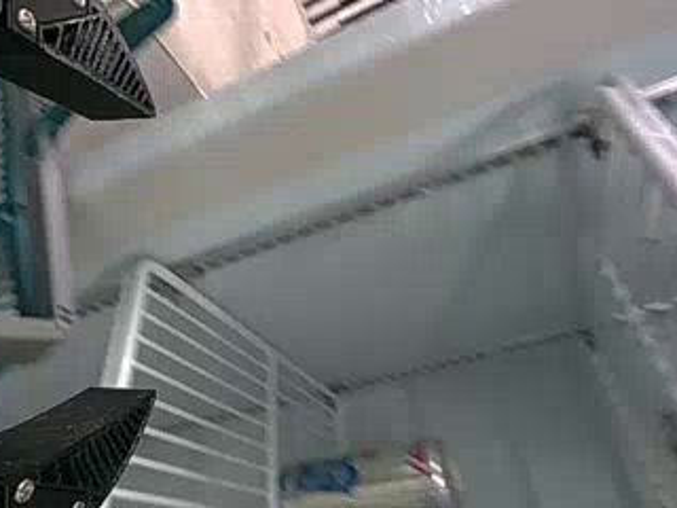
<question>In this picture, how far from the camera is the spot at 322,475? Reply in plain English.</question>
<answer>The spot at 322,475 is at a depth of 347 mm.</answer>
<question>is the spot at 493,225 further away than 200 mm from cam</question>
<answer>Yes</answer>
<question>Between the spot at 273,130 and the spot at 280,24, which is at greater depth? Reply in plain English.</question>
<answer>Of the spot at 273,130 and the spot at 280,24, the one farther from the camera is the spot at 280,24.</answer>
